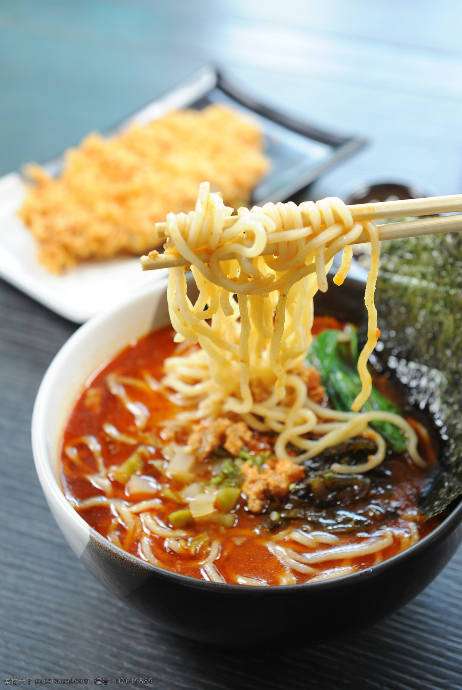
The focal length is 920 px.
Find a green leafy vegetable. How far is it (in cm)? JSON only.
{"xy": [350, 381], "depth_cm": 44.2}
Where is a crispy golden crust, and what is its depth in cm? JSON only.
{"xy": [138, 183], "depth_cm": 62.5}
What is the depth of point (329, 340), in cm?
45.4
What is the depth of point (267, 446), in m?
0.41
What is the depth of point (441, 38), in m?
0.81
